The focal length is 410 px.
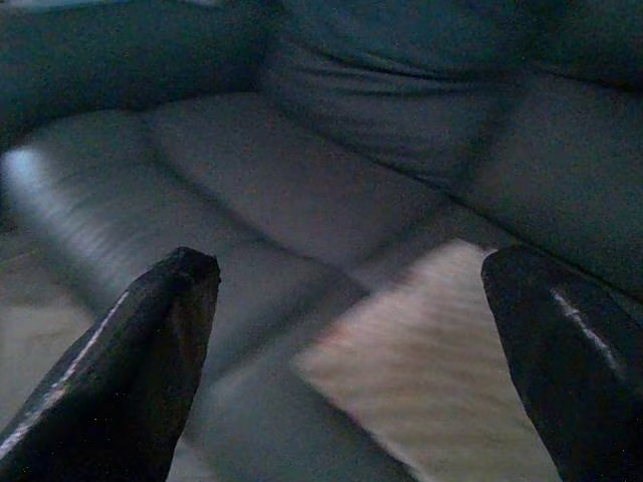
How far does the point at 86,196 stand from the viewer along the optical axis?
553 mm

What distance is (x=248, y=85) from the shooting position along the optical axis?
886 millimetres

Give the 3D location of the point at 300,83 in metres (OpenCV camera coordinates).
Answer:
(-0.042, -0.302, 0.805)

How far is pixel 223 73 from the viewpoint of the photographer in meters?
0.84

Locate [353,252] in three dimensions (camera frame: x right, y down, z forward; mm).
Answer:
(42, 22, 547)

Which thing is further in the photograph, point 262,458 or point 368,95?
point 368,95

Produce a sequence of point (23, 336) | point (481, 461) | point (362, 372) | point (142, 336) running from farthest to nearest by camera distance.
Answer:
1. point (23, 336)
2. point (362, 372)
3. point (481, 461)
4. point (142, 336)

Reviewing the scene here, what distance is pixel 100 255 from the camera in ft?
1.65

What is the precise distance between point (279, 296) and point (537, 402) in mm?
407

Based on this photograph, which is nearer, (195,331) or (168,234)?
(195,331)

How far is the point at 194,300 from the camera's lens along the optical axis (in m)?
0.08

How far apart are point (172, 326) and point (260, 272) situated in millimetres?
431

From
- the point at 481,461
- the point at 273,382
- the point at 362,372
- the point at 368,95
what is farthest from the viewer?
the point at 368,95

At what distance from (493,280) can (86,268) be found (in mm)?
530

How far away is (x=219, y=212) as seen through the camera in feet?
1.88

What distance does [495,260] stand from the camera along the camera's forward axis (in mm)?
94

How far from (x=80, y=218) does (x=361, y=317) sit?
1.291ft

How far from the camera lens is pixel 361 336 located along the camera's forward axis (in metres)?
0.37

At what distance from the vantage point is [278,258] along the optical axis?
1.707 feet

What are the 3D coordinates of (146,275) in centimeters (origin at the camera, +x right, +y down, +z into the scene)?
(-3.3, 0.7, 7.6)

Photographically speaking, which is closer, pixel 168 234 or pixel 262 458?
pixel 262 458

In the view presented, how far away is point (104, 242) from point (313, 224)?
10.68 inches

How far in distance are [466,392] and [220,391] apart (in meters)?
0.23
